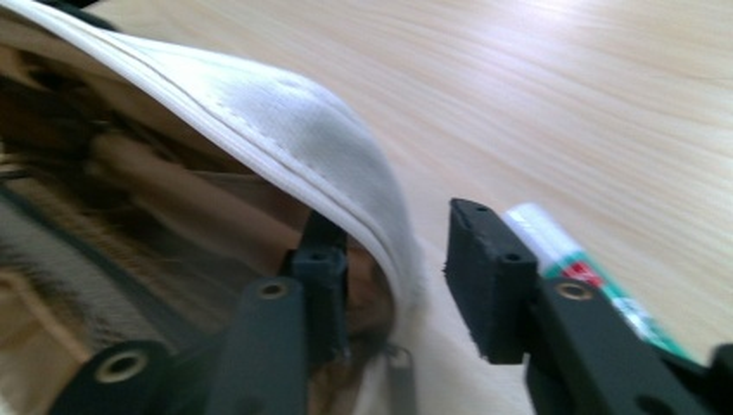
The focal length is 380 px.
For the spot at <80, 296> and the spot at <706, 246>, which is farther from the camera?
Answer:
The spot at <706, 246>.
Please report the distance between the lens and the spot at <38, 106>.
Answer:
20.1 centimetres.
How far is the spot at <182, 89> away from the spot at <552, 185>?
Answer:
16.3 centimetres.
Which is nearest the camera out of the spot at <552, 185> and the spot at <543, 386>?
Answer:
The spot at <543, 386>.
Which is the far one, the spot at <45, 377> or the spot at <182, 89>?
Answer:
The spot at <45, 377>.
